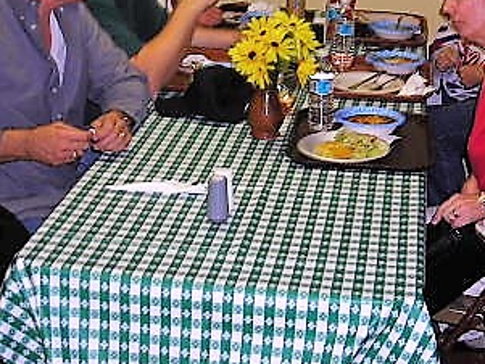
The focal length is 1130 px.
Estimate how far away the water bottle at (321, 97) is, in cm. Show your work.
Opposite edges: (321, 71), (321, 130)
True size: about 15.5 cm
Size in the image = 130 - 71 = 59 px
Depth = focal length * true size / size in the image = 1130 * 15.5 / 59 = 296.9 cm
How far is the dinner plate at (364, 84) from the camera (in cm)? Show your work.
Opposite edges: (334, 82), (403, 84)
True size: about 20.8 cm
Size in the image = sqrt((403 - 334)^2 + (84 - 82)^2) = 69 px
Depth = focal length * true size / size in the image = 1130 * 20.8 / 69 = 340.6 cm
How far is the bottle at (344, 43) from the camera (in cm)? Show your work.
Opposite edges: (342, 20), (342, 72)
True size: about 16.3 cm
Size in the image = 72 - 20 = 52 px
Depth = focal length * true size / size in the image = 1130 * 16.3 / 52 = 354.2 cm
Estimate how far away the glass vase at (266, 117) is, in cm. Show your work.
Opposite edges: (266, 87), (266, 140)
True size: about 13.5 cm
Size in the image = 140 - 87 = 53 px
Depth = focal length * true size / size in the image = 1130 * 13.5 / 53 = 287.8 cm
